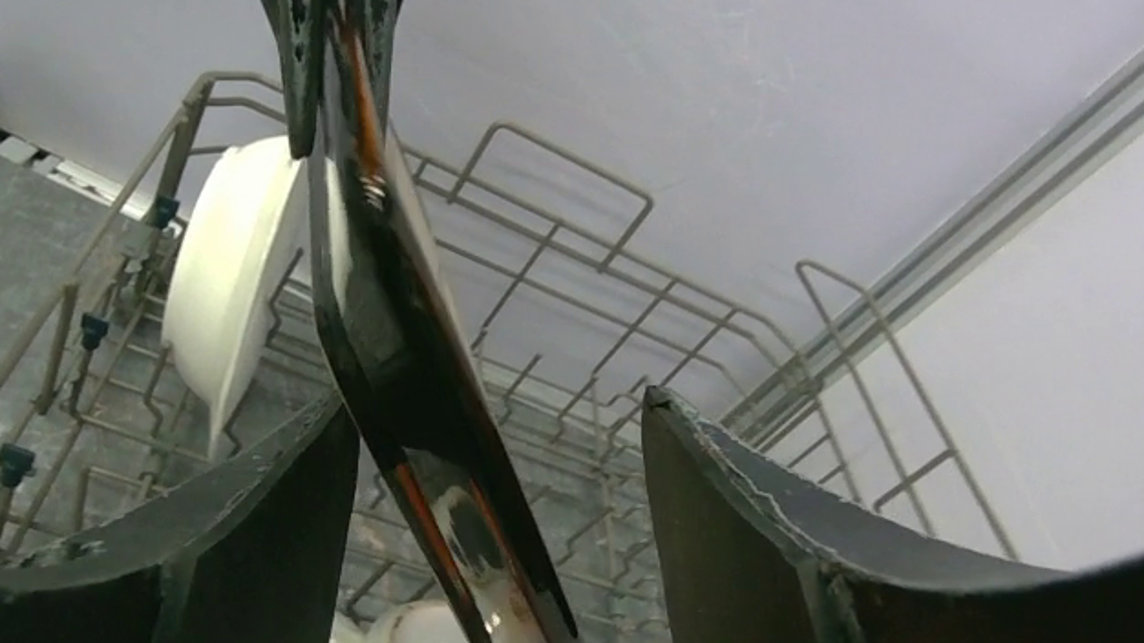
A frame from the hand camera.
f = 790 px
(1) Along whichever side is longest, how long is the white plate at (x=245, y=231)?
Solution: 12.9 cm.
